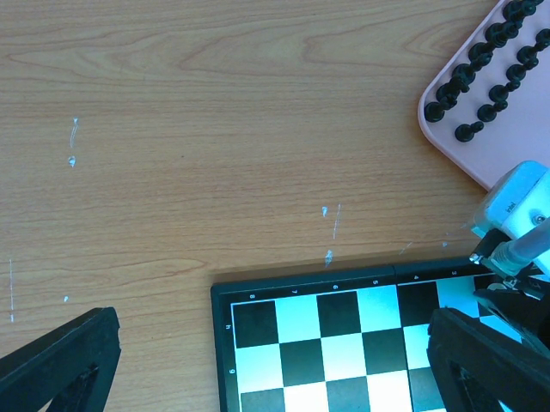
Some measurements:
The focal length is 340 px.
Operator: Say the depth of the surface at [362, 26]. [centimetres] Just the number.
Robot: 30
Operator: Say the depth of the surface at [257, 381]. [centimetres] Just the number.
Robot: 24
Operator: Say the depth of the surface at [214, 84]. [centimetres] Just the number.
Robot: 28
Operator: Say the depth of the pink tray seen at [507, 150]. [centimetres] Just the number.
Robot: 29
